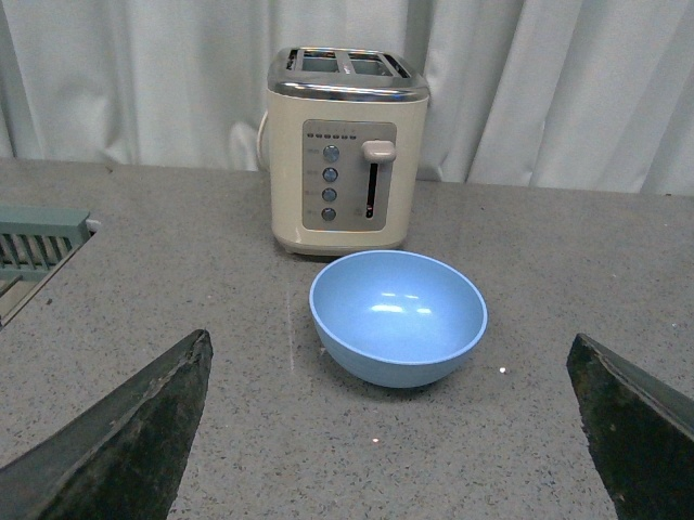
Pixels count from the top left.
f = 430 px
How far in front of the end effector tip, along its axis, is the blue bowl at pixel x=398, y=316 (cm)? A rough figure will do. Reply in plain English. Around 24 cm to go.
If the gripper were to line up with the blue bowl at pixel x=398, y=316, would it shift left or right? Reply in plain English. Should be right.
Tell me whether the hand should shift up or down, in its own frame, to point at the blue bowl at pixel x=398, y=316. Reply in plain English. It's down in the gripper's frame.
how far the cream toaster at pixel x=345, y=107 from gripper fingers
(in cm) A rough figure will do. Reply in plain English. It measures 33 cm.
